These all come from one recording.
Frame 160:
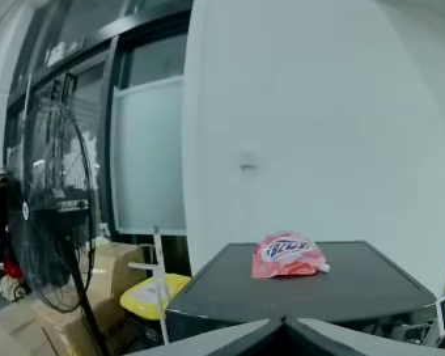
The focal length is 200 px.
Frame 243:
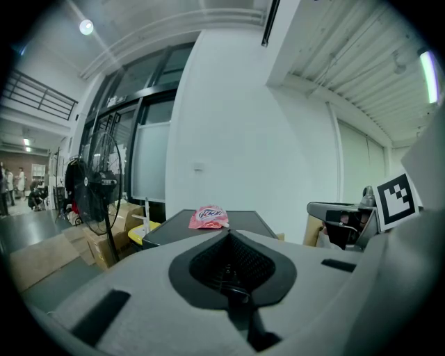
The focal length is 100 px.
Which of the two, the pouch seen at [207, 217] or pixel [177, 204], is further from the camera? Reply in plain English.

I think pixel [177, 204].

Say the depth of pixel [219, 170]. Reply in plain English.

That's 1074 millimeters.

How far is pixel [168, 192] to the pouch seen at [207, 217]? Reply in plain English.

It's about 707 millimeters.

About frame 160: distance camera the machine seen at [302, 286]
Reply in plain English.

Somewhere near 386 millimeters.

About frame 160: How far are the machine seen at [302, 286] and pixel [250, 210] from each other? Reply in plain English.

It's about 666 millimeters.

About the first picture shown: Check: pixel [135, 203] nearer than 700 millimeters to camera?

Nope

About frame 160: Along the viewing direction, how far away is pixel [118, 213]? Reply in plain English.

About 1718 millimeters from the camera.

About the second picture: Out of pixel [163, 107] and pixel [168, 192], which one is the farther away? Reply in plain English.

Pixel [163, 107] lies farther out.

